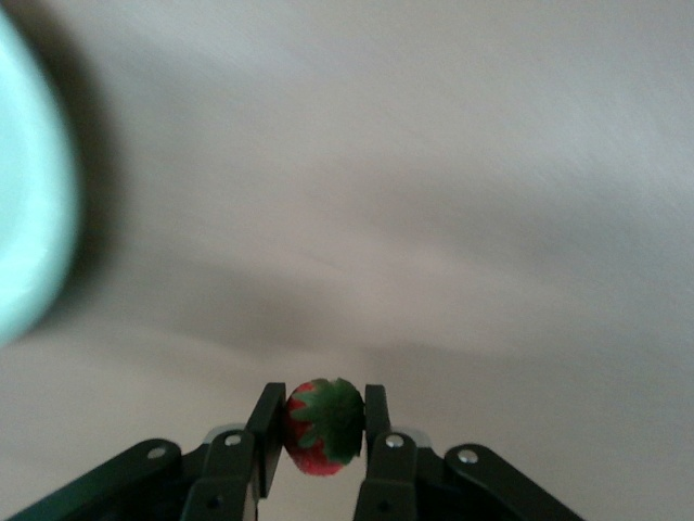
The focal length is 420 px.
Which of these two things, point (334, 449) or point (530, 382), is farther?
point (530, 382)

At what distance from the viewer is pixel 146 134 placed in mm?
185

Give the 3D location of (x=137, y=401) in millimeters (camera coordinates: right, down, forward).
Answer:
(-119, 76, 233)

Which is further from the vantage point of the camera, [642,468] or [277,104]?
[642,468]

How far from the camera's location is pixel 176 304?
0.211m

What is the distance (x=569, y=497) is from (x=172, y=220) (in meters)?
0.263

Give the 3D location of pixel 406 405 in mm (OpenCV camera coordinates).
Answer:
(30, 75, 224)

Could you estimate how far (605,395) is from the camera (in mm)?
215

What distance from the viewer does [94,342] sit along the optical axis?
22.1 cm

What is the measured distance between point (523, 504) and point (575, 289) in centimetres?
13.2

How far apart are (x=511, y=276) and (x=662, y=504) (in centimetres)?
16.9

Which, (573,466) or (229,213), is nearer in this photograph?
(229,213)

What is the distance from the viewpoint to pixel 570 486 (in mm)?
236

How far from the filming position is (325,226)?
0.194 m

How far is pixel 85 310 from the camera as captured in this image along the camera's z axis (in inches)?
8.48

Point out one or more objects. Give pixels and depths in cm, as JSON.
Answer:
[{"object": "strawberry", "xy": [324, 426], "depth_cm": 14.2}]

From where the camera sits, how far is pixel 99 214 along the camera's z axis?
0.198 m

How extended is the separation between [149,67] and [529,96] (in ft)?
0.521
